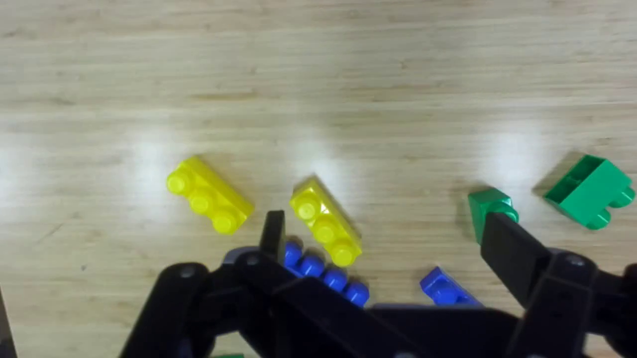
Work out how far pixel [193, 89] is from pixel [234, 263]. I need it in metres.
They're about 0.343 metres apart.
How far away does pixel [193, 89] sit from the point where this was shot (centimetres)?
The depth is 41.2 centimetres.
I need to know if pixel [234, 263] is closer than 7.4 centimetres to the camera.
no
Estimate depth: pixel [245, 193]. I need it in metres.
About 0.435 metres.
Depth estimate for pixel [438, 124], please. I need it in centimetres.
Roughly 40.1 centimetres.
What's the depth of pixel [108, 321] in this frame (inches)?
The depth is 19.3 inches.
